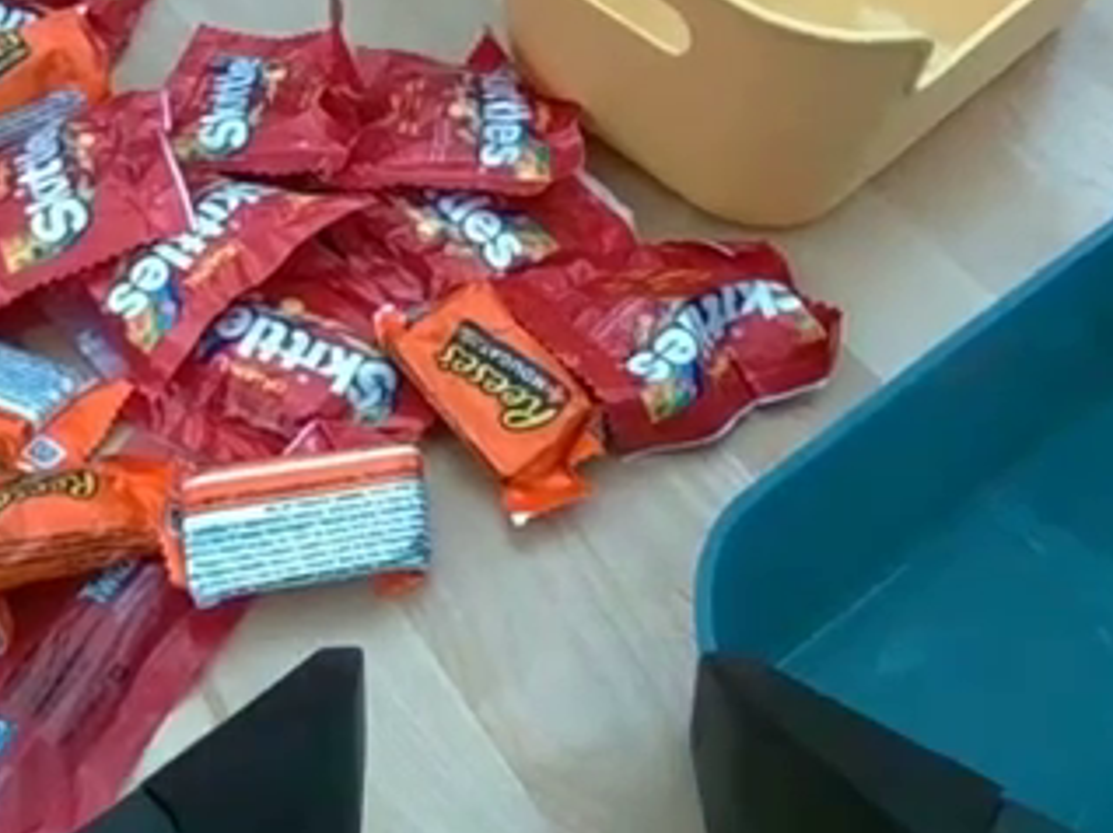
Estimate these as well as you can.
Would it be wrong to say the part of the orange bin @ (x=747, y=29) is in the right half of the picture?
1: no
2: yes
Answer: 1
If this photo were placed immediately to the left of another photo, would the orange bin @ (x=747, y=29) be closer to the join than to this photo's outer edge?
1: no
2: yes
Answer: 2
